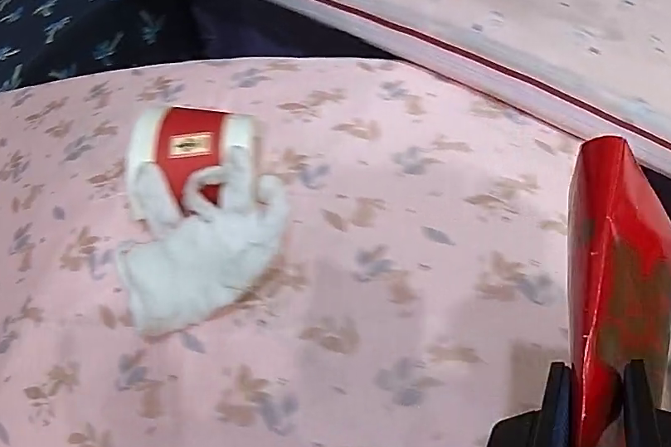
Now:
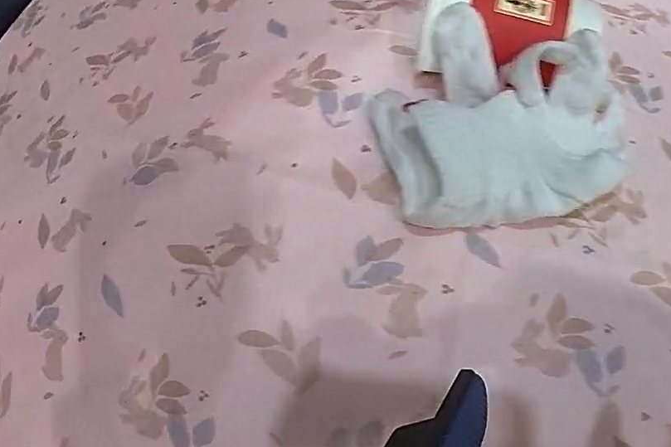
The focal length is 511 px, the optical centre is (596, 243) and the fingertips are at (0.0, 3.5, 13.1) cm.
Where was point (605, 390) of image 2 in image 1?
[284, 429]
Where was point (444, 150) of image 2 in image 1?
[146, 279]
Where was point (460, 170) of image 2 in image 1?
[159, 290]
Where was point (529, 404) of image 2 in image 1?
out of view
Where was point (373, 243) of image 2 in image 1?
[128, 356]
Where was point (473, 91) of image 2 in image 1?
[168, 225]
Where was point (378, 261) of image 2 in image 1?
[133, 368]
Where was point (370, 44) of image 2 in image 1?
[113, 207]
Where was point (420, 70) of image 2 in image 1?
[137, 220]
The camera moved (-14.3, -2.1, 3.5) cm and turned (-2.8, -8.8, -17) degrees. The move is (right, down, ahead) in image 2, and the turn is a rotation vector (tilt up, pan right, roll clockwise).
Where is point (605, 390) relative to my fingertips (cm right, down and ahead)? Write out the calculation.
Match in image 1: (284, 429)
Lens distortion: too large to triangulate
Depth by eye ≈ 19.7 cm
Right of the camera = (x - centre x) × depth / focal length = (605 - 596) × 19.7 / 511 = 0.3 cm
Down from the camera = (y - centre y) × depth / focal length = (390 - 243) × 19.7 / 511 = 5.7 cm
From the fingertips = (right, down, depth) - fingertips = (0.3, 5.7, 19.7) - (0.0, 3.5, 13.1) = (0.3, 2.2, 6.6) cm
Between the fingers? no
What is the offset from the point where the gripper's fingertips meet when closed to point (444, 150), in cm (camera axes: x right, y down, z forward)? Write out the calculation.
Match in image 1: (146, 279)
Lens distortion: too large to triangulate
Depth by eye ≈ 19.0 cm
Right of the camera ≈ -5.9 cm
Down from the camera ≈ -3.6 cm
From the fingertips = (right, down, depth) - fingertips = (-5.9, -3.6, 19.0) - (0.0, 3.5, 13.1) = (-5.9, -7.1, 5.9) cm
Between the fingers? no
